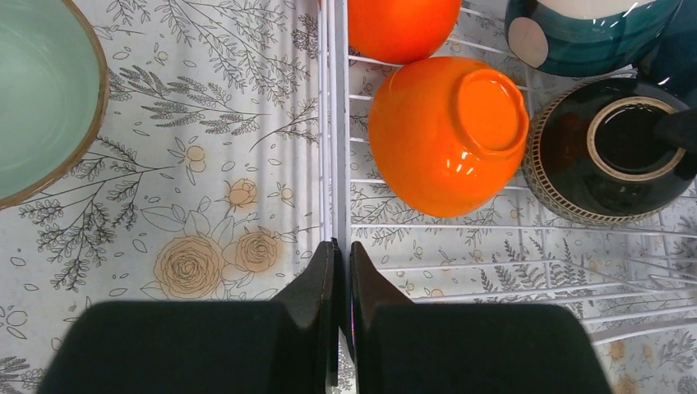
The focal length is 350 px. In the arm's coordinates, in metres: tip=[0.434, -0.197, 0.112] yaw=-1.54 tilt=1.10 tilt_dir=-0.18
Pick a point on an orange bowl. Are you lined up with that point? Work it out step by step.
Orange bowl: at (449, 122)
Where the gripper would land if lowered straight down: (291, 253)
Error right in the picture ≈ 0.073 m
Error up in the picture ≈ 0.074 m
Picture right, in the arm's axes = (cos(yaw), sin(yaw)) = (cos(-1.54), sin(-1.54)) = (0.031, -1.000)
Picture up, in the arm's axes = (-sin(yaw), cos(yaw)) = (1.000, 0.031)
Move = error right * picture right + error up * picture up = 0.073 * (0.031, -1.000) + 0.074 * (1.000, 0.031) = (0.076, -0.071) m
Goal = tip + move = (0.434, -0.197) + (0.076, -0.071) = (0.510, -0.268) m
Length of the move = sqrt(0.076^2 + (-0.071)^2) = 0.104 m
Lined up (within 0.02 m)? 0.104 >= 0.02, so no
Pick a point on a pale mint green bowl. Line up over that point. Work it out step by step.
Pale mint green bowl: at (54, 94)
Where the gripper would land if lowered straight down: (291, 253)
Error right in the picture ≈ -0.140 m
Error up in the picture ≈ 0.086 m
Picture right, in the arm's axes = (cos(yaw), sin(yaw)) = (cos(-1.54), sin(-1.54)) = (0.031, -1.000)
Picture up, in the arm's axes = (-sin(yaw), cos(yaw)) = (1.000, 0.031)
Move = error right * picture right + error up * picture up = -0.140 * (0.031, -1.000) + 0.086 * (1.000, 0.031) = (0.082, 0.143) m
Goal = tip + move = (0.434, -0.197) + (0.082, 0.143) = (0.516, -0.054) m
Length of the move = sqrt(0.082^2 + 0.143^2) = 0.165 m
Already lined up (within 0.02 m)? 0.165 >= 0.02, so no
